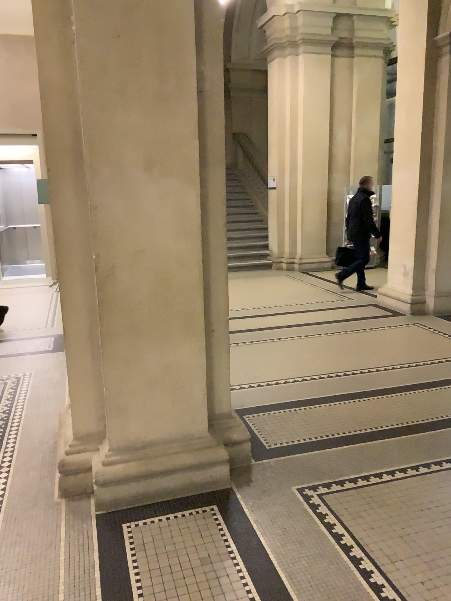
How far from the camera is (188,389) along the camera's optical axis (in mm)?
2684

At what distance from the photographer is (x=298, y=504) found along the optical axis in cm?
254

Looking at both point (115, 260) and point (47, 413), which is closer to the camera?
point (115, 260)

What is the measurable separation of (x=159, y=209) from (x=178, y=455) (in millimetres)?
1294

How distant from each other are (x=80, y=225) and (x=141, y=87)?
705mm

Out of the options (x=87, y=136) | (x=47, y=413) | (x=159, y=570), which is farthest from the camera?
(x=47, y=413)

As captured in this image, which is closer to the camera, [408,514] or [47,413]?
[408,514]

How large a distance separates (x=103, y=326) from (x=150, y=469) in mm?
789

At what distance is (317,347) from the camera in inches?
196

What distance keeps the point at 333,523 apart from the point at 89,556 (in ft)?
3.73

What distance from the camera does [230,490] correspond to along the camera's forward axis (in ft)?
8.81

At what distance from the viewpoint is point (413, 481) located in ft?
8.98

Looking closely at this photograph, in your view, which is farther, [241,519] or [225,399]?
[225,399]

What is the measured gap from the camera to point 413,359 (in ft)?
15.1

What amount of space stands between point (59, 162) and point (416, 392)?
10.1ft

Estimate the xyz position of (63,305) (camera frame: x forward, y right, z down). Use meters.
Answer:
(2.58, -0.83, 0.06)

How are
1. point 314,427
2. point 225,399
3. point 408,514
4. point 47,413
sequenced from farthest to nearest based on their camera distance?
point 47,413 → point 314,427 → point 225,399 → point 408,514

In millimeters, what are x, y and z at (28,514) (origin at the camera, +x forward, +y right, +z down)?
(2518, -990, 1111)

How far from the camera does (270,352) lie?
16.0 feet

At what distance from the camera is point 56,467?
9.19 feet

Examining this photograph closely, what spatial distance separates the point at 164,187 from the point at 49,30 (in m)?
0.86

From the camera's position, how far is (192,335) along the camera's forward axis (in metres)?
2.64

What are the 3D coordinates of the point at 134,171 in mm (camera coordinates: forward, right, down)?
(2373, -431, -582)
